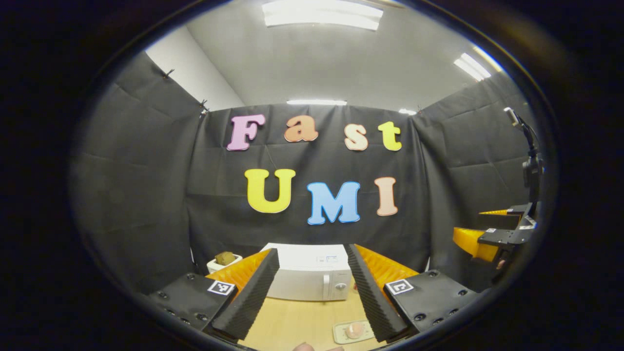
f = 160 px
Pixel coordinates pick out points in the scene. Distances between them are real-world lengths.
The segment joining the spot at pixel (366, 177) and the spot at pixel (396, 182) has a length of 27.3 centimetres.
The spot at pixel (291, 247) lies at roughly 80.1 centimetres from the camera.
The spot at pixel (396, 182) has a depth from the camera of 112.5 centimetres.
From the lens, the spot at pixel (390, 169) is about 114.8 centimetres away.
